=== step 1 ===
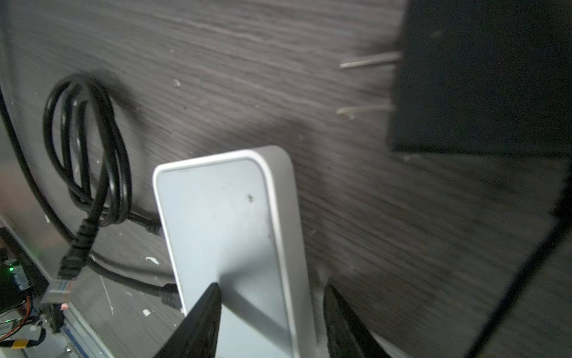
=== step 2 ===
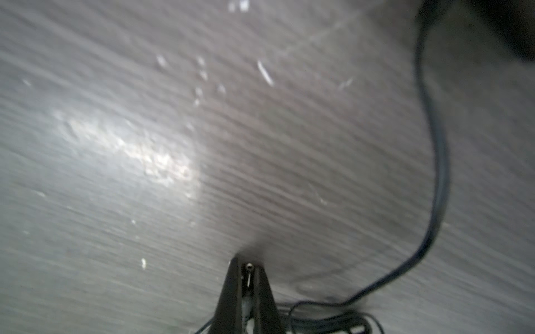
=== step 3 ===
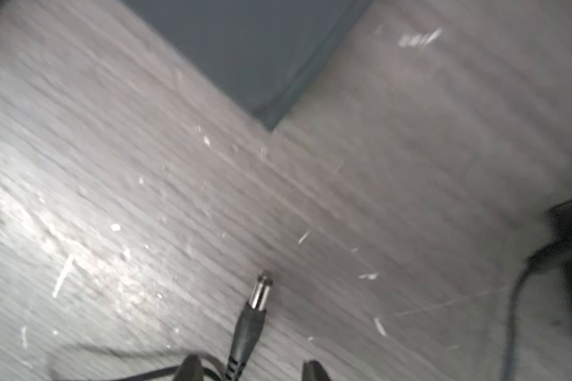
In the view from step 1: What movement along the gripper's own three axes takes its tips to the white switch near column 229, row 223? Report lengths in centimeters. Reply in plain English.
Move the gripper 1.8cm left, 3.5cm up and 0.6cm forward.

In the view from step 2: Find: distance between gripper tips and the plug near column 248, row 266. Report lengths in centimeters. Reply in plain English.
0.5cm away.

